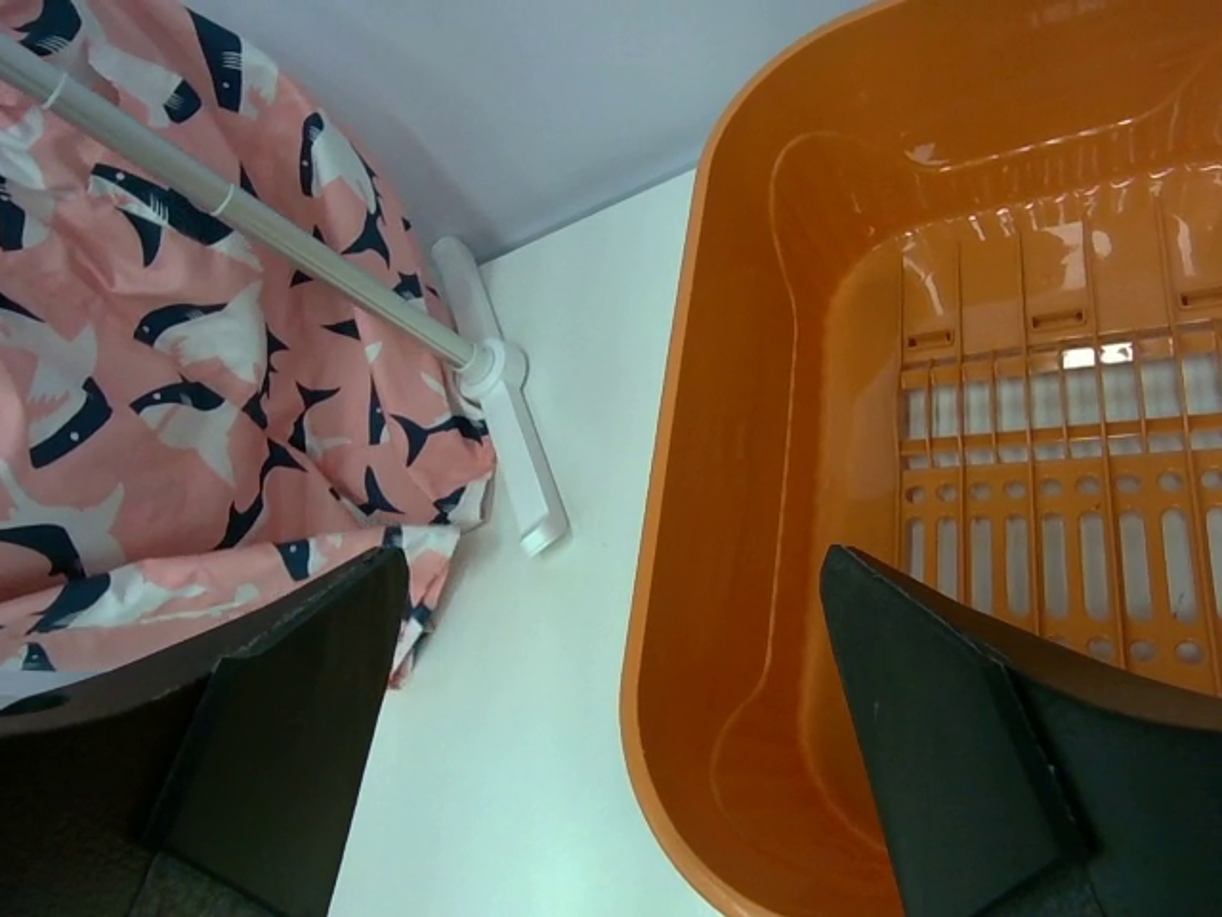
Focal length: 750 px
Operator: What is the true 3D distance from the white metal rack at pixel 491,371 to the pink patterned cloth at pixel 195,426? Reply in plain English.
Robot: They're about 23.9 centimetres apart.
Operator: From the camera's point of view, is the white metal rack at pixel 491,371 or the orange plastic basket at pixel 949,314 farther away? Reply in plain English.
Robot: The white metal rack is farther.
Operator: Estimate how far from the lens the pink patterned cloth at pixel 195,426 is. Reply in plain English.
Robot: 42.4 centimetres from the camera.
